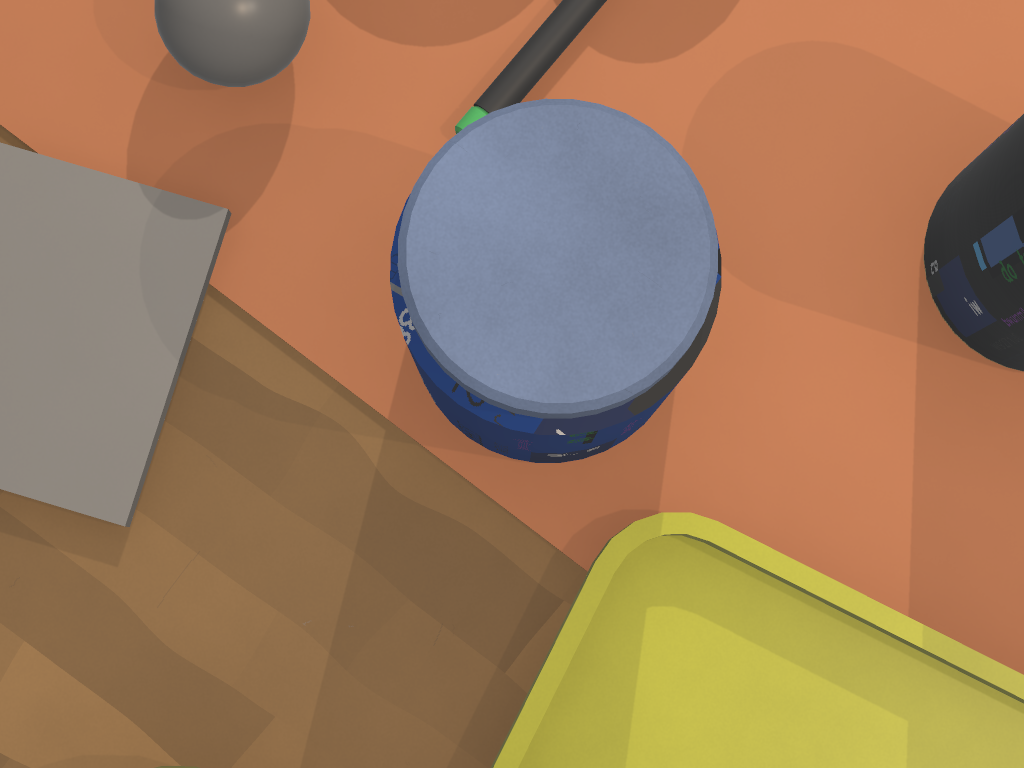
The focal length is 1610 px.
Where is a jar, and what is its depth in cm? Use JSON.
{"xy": [555, 277], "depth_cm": 35.0}
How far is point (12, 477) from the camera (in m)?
0.448
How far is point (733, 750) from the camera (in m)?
0.441
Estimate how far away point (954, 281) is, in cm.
43.2
